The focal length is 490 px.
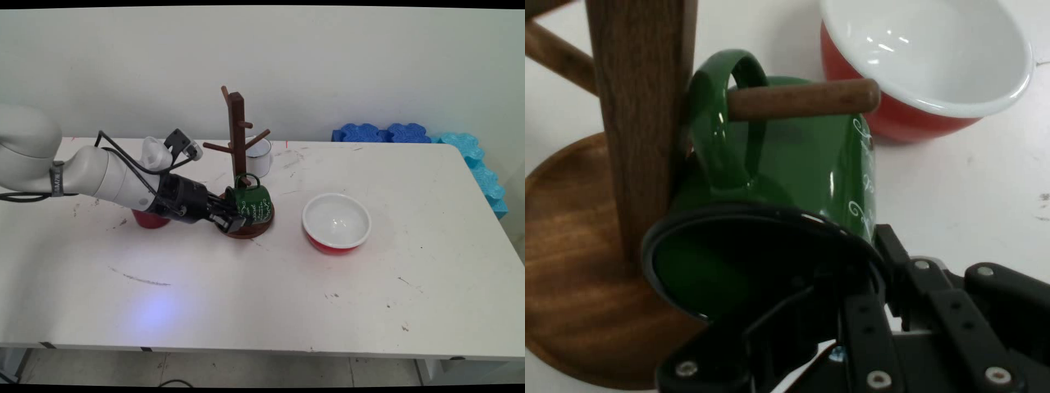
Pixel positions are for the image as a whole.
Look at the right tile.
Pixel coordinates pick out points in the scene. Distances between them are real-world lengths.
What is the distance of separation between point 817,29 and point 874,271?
0.905 feet

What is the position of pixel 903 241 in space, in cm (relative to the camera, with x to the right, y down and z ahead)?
(7.2, 2.9, 31.0)

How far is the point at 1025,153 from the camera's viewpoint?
364 mm

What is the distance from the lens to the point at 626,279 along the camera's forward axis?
0.265 metres

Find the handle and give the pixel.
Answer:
[723, 114]

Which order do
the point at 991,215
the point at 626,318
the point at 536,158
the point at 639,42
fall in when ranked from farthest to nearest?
the point at 991,215 → the point at 536,158 → the point at 626,318 → the point at 639,42

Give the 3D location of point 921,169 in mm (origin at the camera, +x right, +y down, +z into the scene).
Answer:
(91, -18, 339)

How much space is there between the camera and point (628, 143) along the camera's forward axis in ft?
0.563

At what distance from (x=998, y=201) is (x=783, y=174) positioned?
233mm

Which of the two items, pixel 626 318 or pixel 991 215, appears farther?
pixel 991 215

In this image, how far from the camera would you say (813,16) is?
39.2 cm

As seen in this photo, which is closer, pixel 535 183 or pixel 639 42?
pixel 639 42

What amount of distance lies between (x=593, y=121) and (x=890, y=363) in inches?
10.62

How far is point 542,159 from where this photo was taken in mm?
293

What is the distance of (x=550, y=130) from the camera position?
30.2cm

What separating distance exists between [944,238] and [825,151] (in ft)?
0.575

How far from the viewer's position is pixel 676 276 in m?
0.188

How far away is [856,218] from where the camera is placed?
158 millimetres
